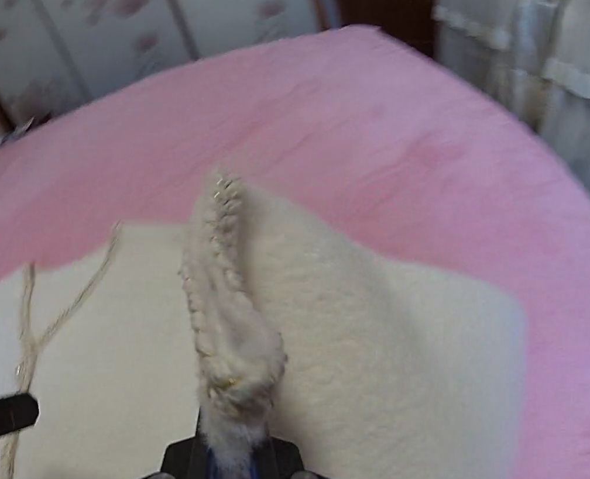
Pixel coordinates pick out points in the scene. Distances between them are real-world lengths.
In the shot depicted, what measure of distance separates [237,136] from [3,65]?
2.164 metres

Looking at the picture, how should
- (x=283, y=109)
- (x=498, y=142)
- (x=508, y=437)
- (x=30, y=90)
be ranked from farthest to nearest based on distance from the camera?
(x=30, y=90) > (x=283, y=109) > (x=498, y=142) > (x=508, y=437)

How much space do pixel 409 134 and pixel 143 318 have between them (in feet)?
1.391

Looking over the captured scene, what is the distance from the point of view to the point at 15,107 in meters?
1.731

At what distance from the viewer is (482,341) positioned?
0.799ft

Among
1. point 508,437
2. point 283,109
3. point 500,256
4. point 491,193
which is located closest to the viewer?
point 508,437

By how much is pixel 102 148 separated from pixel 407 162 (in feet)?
2.142

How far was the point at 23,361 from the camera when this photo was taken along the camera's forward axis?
0.954 feet

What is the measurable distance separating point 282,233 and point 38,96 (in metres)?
2.403

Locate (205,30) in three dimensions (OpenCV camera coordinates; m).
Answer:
(-0.417, -1.179, 1.686)

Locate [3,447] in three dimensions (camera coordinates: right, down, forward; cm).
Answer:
(-28.0, 19.0, 21.4)

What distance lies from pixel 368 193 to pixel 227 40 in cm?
176.3

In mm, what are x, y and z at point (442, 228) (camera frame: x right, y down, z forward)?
(149, -17, 342)

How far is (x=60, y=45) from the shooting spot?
1555mm

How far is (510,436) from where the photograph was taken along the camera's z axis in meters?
0.186

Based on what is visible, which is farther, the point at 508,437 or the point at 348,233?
the point at 348,233

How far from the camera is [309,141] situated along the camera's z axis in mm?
516

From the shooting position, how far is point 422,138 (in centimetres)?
47.6

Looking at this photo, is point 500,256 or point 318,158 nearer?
point 500,256

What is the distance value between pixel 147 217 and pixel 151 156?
207mm

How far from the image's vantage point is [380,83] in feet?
2.190

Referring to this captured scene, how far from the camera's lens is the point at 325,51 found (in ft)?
3.056

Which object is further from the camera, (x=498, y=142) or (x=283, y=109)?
(x=283, y=109)
